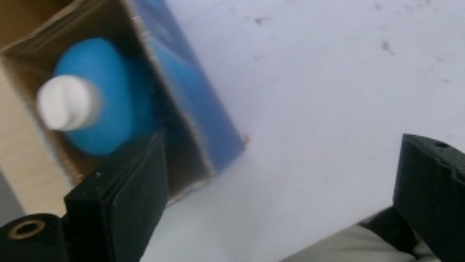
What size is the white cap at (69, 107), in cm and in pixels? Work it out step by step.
Physical span ≈ 3.2 cm
Opposite edges: (69, 76), (69, 131)
Span in pixels = 131 - 76 = 55 px
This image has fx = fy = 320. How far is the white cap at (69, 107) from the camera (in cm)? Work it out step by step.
Depth = focal length × physical span / span in pixels = 320 × 3.2 / 55 = 18.6 cm
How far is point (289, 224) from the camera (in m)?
0.376
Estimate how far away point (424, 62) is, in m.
0.353
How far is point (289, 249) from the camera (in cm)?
37.8
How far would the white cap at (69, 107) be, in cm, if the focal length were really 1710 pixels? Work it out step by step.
Depth = focal length × physical span / span in pixels = 1710 × 3.2 / 55 = 99.5 cm
